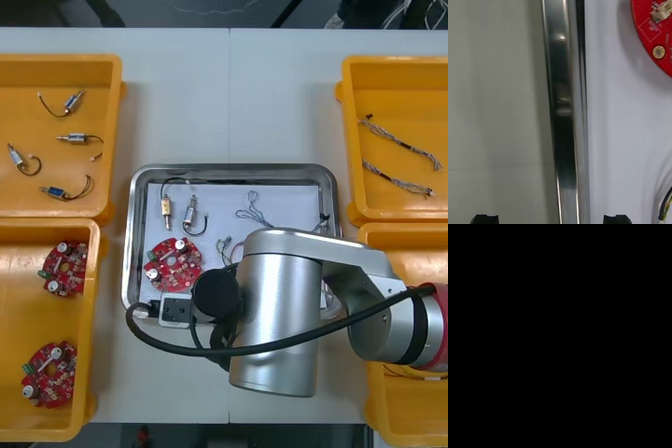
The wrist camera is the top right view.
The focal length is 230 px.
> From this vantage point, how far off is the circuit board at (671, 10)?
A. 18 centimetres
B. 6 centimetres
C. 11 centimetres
C
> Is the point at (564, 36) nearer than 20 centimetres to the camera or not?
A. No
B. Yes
B
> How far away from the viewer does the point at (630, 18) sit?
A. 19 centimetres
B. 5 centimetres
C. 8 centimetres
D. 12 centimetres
D
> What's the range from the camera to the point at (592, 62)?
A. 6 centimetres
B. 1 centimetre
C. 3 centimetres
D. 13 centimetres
D
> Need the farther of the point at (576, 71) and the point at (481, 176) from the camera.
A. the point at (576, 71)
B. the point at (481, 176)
B
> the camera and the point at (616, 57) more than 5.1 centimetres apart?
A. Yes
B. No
A
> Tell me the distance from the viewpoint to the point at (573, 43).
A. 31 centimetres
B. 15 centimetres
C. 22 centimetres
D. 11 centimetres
D
